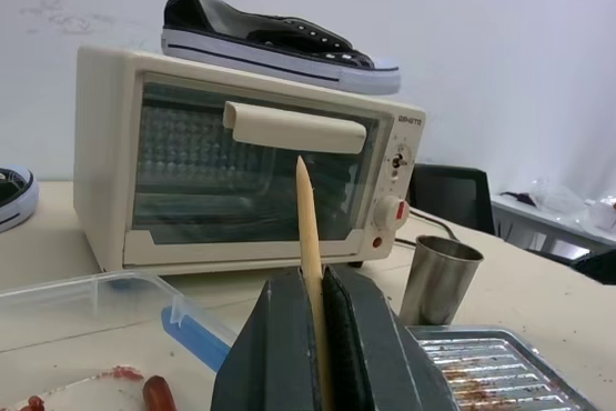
Q: Robot gripper fingers open to 3 centimetres: is the cup too wide to fit between them? True or false?
A: True
Q: Does the cup have to shift right or left so it's in the horizontal middle of the photo?
A: left
